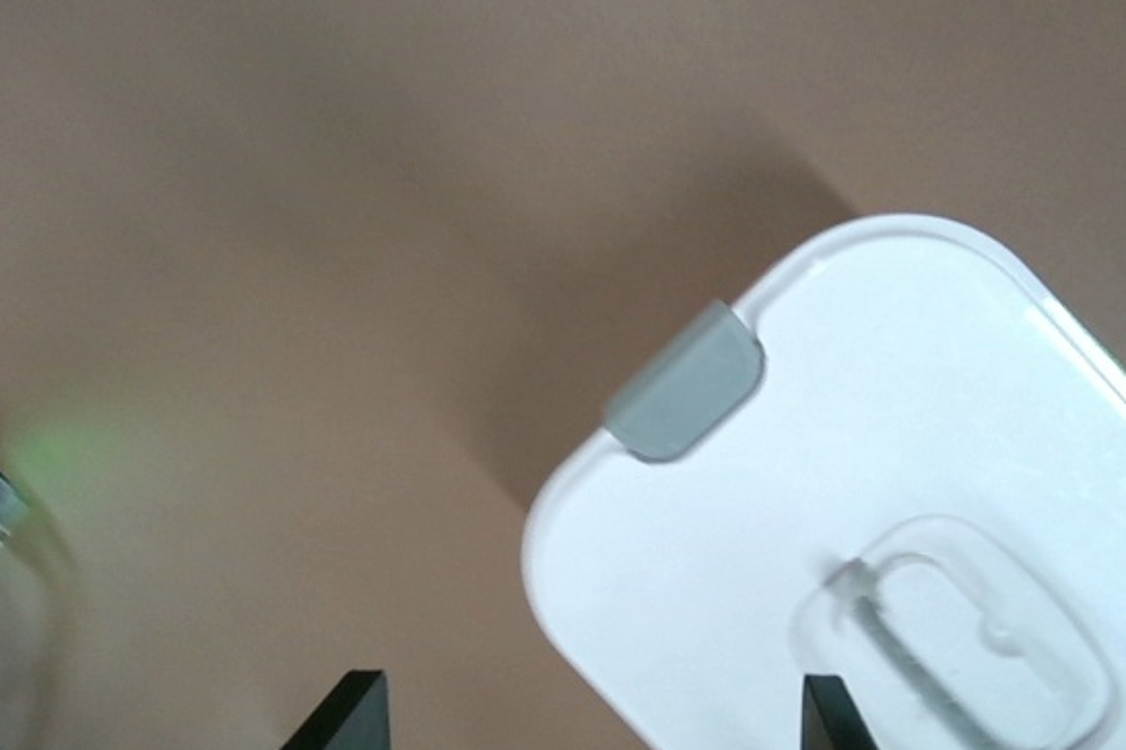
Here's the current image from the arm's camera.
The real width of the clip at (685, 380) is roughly 0.036 m.
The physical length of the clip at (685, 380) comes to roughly 0.066 m.
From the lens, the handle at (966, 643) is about 0.319 m away.
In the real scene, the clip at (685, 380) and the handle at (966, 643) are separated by 0.156 m, point to point.
